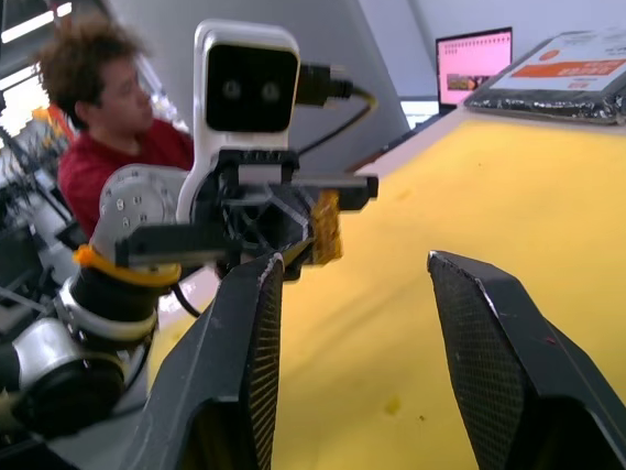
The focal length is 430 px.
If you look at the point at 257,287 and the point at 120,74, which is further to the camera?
the point at 120,74

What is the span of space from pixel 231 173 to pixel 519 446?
0.503 ft

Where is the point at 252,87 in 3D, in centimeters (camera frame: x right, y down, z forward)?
(-2.6, -6.4, 18.9)

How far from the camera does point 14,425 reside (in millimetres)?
284

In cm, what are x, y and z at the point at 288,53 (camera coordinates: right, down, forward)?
(-1.0, -7.8, 18.6)

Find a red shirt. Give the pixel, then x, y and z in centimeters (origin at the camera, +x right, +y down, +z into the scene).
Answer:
[87, 174], at (-47.7, -12.8, 92.0)

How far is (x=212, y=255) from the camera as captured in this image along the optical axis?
0.177 m

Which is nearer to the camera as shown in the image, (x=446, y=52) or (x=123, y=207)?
(x=123, y=207)

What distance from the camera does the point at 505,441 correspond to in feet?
0.210

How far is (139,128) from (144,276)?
79.8 cm

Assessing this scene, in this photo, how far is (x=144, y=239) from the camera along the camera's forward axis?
16.4 centimetres

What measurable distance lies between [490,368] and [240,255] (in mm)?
124

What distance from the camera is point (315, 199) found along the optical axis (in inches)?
5.75

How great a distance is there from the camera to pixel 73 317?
11.25 inches

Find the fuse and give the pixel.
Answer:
(325, 227)

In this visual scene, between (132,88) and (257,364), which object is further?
(132,88)

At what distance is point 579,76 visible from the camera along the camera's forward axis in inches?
20.66

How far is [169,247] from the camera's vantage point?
0.552 ft

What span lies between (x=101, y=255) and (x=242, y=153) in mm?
138
